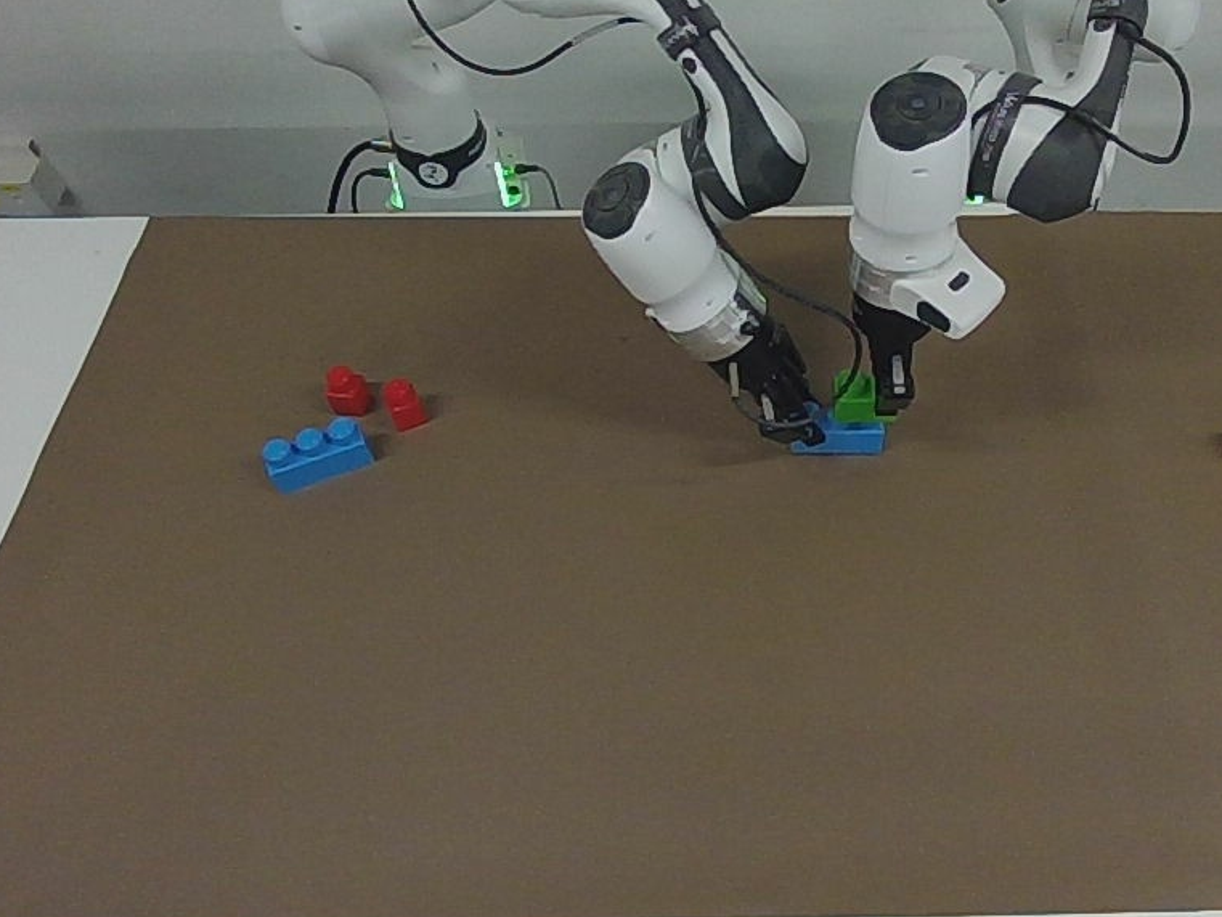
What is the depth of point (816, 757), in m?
0.860
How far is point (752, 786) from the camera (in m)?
0.845
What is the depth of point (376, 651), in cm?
90.5
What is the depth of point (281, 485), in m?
0.992
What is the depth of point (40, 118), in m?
1.816
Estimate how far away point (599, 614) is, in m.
0.931
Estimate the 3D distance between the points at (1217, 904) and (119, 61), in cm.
203.1
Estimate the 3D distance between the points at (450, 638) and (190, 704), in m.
0.228
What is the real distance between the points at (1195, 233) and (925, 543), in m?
0.580
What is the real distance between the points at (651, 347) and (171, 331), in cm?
54.3
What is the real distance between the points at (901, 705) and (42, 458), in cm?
90.3
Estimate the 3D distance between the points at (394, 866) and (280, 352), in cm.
58.0
